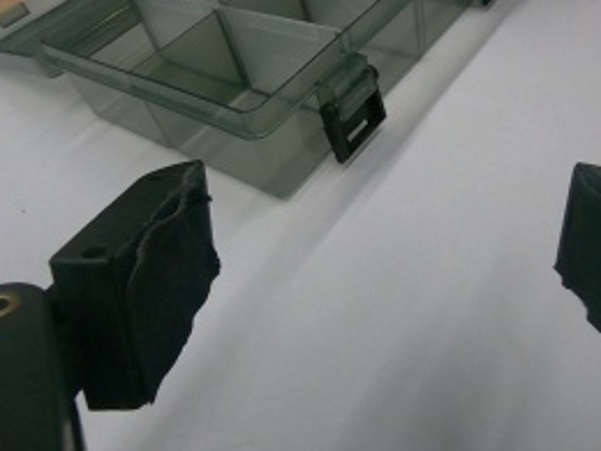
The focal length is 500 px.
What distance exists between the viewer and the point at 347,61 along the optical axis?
170mm

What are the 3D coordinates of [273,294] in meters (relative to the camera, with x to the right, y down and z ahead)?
(-0.008, 0.022, 0.159)

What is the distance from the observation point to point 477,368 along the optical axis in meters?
0.13

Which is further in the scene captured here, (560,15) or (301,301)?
(560,15)

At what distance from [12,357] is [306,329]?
0.09m

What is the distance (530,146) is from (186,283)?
13.3 centimetres

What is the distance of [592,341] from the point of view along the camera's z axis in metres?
0.12

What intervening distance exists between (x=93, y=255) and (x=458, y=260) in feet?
0.35

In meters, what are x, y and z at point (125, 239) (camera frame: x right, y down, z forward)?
(-0.027, 0.002, 0.081)

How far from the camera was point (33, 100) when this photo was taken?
0.28 metres

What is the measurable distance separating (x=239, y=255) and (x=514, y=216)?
92 millimetres

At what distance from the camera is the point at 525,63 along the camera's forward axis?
0.659ft

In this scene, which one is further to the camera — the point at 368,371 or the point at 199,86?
the point at 199,86

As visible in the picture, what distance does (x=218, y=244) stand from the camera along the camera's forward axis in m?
0.18

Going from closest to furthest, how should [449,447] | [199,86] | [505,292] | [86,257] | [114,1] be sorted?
[86,257]
[449,447]
[505,292]
[199,86]
[114,1]

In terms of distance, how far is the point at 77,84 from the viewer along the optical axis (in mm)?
233

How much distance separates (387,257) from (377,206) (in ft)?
0.07

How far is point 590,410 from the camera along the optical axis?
11.4 centimetres

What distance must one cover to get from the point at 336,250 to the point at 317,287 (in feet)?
0.05

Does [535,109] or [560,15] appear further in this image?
[560,15]

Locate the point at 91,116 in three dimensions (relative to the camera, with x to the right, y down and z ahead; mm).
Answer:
(-101, -53, 255)

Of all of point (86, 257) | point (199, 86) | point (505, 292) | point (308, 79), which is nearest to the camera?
point (86, 257)

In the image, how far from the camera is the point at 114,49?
24.8 centimetres
